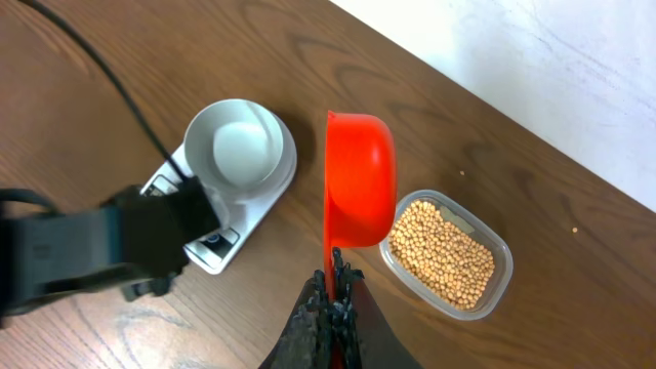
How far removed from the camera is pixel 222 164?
1.451 ft

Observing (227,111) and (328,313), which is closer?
(328,313)

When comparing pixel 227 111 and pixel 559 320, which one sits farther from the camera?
pixel 559 320

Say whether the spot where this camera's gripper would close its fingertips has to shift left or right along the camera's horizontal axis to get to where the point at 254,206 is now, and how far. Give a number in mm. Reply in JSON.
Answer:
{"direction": "left", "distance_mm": 94}

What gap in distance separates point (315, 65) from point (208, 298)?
38.4cm

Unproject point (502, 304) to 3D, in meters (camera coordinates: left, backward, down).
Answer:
(-0.253, -0.468, 0.173)

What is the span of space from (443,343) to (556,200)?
0.944 ft

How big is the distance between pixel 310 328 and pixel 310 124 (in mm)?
457

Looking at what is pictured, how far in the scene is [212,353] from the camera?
0.418 meters

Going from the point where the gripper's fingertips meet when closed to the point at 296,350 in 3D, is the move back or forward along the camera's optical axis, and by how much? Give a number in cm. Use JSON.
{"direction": "back", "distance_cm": 3.3}

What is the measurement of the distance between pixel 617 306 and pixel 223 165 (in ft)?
1.974

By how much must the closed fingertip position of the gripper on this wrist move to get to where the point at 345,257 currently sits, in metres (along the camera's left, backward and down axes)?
(-0.030, -0.369, 0.070)

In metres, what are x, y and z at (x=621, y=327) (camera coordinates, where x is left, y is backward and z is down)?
(-0.429, -0.477, 0.209)

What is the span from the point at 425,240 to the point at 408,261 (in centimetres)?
3.8

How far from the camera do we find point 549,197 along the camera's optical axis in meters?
0.518

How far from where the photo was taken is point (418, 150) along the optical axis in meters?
0.516

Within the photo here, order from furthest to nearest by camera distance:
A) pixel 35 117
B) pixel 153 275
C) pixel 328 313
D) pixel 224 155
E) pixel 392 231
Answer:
pixel 35 117 → pixel 224 155 → pixel 392 231 → pixel 153 275 → pixel 328 313

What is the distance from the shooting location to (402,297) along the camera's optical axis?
0.458 metres

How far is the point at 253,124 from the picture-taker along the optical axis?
1.464ft

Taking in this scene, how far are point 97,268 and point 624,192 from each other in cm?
70.8

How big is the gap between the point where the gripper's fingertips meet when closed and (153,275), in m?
0.168

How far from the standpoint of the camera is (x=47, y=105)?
0.482m

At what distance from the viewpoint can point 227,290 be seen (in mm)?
439

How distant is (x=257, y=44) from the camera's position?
0.540 m

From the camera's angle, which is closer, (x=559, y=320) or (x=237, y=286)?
(x=237, y=286)

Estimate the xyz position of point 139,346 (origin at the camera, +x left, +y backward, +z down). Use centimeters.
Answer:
(23.2, -41.3, 20.6)

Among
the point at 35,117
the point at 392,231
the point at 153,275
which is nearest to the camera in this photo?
the point at 153,275
